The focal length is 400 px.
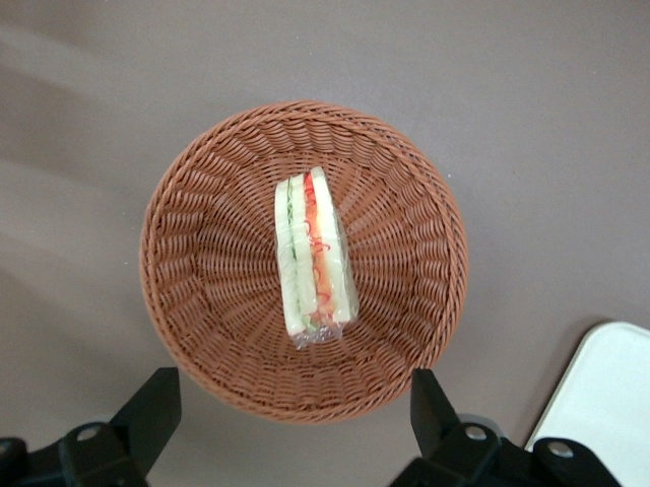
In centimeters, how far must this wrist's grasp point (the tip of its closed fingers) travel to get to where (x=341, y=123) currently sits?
22.3

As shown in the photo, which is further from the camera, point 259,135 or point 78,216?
point 78,216

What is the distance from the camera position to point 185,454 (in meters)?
0.446

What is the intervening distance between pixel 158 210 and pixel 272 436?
0.901 ft

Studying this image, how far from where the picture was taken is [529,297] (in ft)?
1.309

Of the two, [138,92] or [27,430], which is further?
[27,430]

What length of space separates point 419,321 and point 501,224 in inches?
4.96

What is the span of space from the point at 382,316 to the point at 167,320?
0.205 meters

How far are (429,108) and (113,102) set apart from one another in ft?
1.009

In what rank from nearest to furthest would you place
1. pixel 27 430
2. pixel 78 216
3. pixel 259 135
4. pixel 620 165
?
pixel 259 135, pixel 620 165, pixel 78 216, pixel 27 430

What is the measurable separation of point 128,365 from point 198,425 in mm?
102

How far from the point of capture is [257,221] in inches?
15.01

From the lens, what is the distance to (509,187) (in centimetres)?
38.2

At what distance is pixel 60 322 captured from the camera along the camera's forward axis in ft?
1.396

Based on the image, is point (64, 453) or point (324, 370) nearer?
point (64, 453)

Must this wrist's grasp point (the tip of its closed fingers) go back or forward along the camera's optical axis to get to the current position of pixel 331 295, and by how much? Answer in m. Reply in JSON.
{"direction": "forward", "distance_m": 0.117}

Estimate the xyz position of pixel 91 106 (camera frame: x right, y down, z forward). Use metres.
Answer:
(-0.233, -0.141, 0.386)

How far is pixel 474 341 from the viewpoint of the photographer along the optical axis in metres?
0.409

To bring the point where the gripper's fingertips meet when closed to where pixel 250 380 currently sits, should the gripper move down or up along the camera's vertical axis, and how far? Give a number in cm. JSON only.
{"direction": "down", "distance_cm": 7.8}

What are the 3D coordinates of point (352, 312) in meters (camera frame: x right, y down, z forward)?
(0.018, 0.047, 0.289)

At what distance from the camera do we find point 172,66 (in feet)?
1.236

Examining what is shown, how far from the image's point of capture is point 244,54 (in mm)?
372

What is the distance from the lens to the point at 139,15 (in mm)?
371

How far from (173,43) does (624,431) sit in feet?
1.991

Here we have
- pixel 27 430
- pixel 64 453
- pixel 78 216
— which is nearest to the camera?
pixel 64 453

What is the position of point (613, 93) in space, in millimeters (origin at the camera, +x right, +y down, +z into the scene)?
(266, -144, 364)

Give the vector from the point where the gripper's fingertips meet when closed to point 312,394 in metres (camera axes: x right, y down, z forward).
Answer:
(-0.003, 0.090, 0.220)
